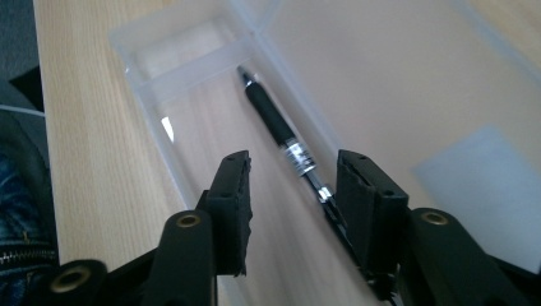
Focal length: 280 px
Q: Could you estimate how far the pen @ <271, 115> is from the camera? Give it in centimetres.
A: 14.9 centimetres.
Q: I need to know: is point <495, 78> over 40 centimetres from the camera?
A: No.
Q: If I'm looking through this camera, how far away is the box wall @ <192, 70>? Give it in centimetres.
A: 16.6 centimetres.
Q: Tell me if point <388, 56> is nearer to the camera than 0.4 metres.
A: Yes.
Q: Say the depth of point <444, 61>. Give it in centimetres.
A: 17.0 centimetres.
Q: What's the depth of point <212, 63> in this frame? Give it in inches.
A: 6.6 inches.
